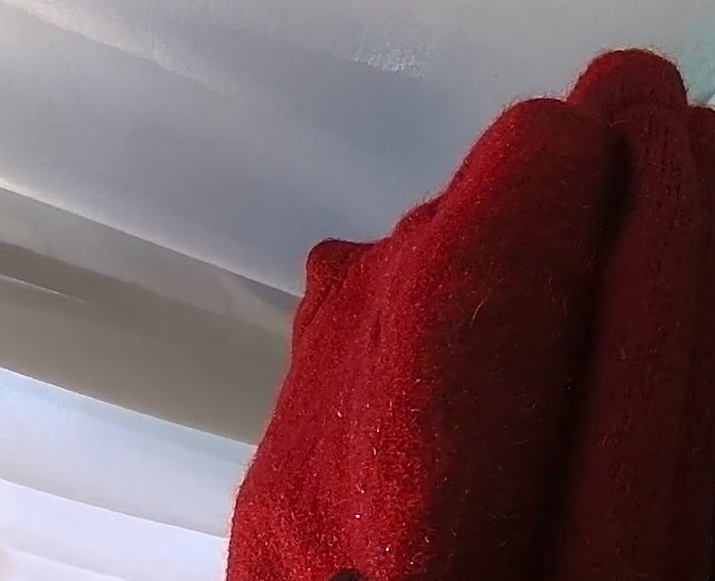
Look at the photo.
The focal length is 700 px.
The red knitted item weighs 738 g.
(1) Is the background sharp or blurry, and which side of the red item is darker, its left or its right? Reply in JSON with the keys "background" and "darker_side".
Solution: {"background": "blurry", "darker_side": "right"}
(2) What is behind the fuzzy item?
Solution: A pale, smooth surface with grey and whitish bands is behind the fuzzy item.
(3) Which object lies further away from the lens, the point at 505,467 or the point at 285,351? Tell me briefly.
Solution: Probably the point at 285,351.
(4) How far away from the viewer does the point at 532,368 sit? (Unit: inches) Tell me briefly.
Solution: About 4.3 inches.
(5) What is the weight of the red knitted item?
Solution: 738 g
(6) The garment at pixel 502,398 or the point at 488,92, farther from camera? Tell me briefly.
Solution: I think the point at 488,92.
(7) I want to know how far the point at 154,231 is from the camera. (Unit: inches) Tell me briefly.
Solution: Somewhere near 16.6 inches.
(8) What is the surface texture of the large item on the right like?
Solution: fuzzy and knitted
